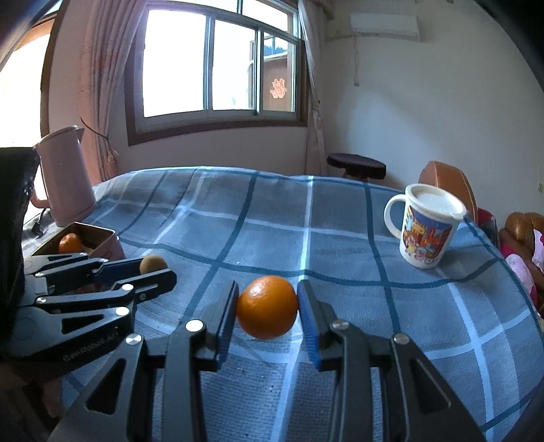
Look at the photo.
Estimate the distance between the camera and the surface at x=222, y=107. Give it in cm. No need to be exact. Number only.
142
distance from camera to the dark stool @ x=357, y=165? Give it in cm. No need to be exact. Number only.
174
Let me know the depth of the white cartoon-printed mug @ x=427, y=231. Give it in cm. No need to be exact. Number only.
20
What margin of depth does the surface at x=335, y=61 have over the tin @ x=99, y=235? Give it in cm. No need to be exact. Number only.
152
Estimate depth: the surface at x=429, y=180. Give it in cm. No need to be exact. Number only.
102
